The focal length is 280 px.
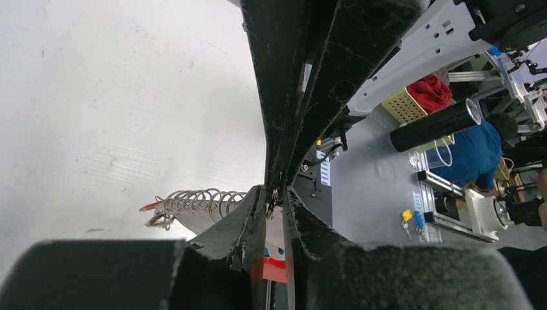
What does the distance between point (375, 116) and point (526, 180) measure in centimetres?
432.2

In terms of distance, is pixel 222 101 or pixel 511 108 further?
pixel 511 108

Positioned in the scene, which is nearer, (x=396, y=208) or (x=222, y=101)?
(x=222, y=101)

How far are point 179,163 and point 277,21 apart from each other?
352mm

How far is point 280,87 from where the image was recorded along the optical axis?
114 mm

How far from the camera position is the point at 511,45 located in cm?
31.1

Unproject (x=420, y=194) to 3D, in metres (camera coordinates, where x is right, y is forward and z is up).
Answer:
(0.420, 0.815, -0.106)

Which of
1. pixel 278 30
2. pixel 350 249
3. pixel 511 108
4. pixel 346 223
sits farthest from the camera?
pixel 511 108

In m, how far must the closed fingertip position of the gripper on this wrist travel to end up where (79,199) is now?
0.29

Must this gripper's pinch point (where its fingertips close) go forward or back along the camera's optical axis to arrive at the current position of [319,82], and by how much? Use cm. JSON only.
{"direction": "back", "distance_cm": 4.3}

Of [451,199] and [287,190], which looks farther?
[451,199]

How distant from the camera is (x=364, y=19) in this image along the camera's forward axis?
0.08m

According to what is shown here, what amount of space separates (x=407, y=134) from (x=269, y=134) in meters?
0.74

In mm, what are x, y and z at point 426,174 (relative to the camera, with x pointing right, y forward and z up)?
(445, 832, -49)

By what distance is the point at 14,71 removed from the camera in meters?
0.33

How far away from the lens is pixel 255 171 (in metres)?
0.49

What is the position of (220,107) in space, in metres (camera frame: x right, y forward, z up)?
(-0.099, 0.485, 0.087)

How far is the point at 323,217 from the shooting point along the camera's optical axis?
54.6 centimetres

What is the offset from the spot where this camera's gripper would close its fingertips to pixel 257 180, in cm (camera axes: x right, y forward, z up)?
(-3.3, 33.2, -2.1)

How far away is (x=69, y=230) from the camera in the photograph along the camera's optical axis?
0.31 m

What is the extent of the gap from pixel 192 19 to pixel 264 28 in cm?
49.0

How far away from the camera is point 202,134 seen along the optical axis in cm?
44.7

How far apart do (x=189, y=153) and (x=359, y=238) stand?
393 millimetres

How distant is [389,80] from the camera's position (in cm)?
41.7

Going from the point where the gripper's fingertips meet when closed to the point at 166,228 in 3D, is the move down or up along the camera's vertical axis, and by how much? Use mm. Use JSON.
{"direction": "down", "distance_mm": 72}

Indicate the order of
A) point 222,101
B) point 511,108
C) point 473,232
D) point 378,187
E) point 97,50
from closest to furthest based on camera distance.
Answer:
1. point 97,50
2. point 222,101
3. point 378,187
4. point 473,232
5. point 511,108

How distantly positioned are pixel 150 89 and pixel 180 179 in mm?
145
